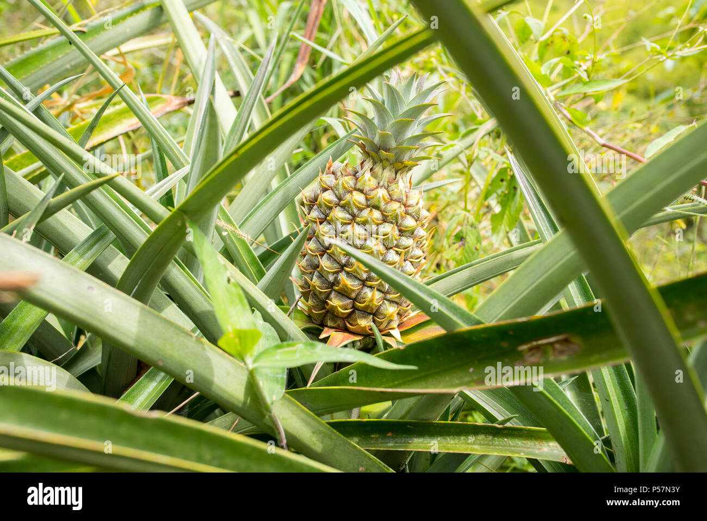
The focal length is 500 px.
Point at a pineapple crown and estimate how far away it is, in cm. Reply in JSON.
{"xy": [398, 122], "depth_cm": 49.4}
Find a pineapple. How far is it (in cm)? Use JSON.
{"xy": [370, 216], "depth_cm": 47.5}
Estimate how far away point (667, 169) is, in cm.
28.2
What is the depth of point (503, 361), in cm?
31.3
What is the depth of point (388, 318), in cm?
49.8
